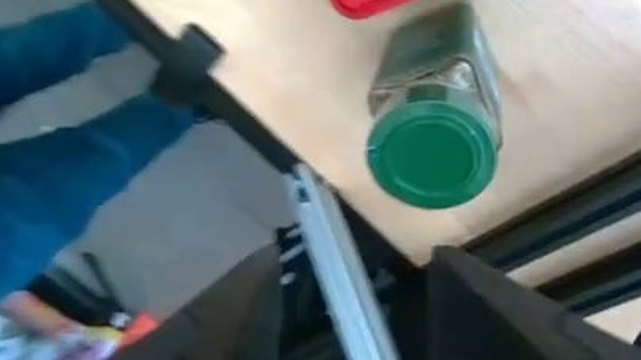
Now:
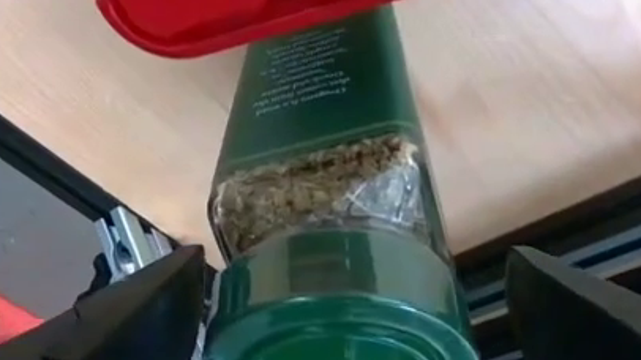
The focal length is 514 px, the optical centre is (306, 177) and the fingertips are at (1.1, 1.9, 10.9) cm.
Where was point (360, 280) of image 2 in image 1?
[439, 98]
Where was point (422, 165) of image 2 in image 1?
[473, 70]
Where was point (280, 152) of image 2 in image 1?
[407, 72]
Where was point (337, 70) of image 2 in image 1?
[436, 37]
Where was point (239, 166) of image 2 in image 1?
[386, 81]
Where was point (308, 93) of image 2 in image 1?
[422, 48]
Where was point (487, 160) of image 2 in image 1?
[552, 115]
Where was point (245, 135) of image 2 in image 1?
[391, 66]
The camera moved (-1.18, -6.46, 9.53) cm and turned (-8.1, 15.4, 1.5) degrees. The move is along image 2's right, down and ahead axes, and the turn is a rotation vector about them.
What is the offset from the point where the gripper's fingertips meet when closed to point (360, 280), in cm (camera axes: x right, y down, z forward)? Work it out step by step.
Same point in image 1: (439, 98)
Lens distortion: small
With the camera's turn undone = (439, 98) rotated by (8.1, -15.4, -1.5) degrees = (297, 23)
Disparity in y = 23 - 280 = -257 px
Pixels from centre = 23 - 177 = -154 px
Depth = (focal length × move down - pixels from centre × move ahead) / disparity = (514 × (-6.46) - (-154) × 9.53) / (-257) = (-3320.44 - (-1467.62)) / (-257) = -1852.82 / (-257) = 7.2 cm
Right of the camera = (x - centre x) × depth / focal length = (360 - 306) × 7.2 / 514 = 0.8 cm
Down from the camera = (y - centre y) × depth / focal length = (280 - 177) × 7.2 / 514 = 1.4 cm
From the fingertips = (right, down, depth) - fingertips = (0.8, 1.4, 7.2) - (1.1, 1.9, 10.9) = (-0.3, -0.5, -3.7) cm
Is that point where the fingertips would close? maybe
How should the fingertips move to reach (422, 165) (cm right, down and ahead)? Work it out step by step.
Same point in image 1: (473, 70)
Lens distortion: small
With the camera's turn undone = (473, 70) rotated by (8.1, -15.4, -1.5) degrees = (329, -4)
Disparity in y = -4 - 165 = -169 px
Pixels from centre = -4 - 177 = -181 px
Depth = (focal length × move down - pixels from centre × move ahead) / disparity = (514 × (-6.46) - (-181) × 9.53) / (-169) = (-3320.44 - (-1724.93)) / (-169) = -1595.51 / (-169) = 9.4 cm
Right of the camera = (x - centre x) × depth / focal length = (422 - 306) × 9.4 / 514 = 2.1 cm
Down from the camera = (y - centre y) × depth / focal length = (165 - 177) × 9.4 / 514 = -0.2 cm
From the fingertips = (right, down, depth) - fingertips = (2.1, -0.2, 9.4) - (1.1, 1.9, 10.9) = (1.0, -2.1, -1.5) cm
Is that point where the fingertips would close? no
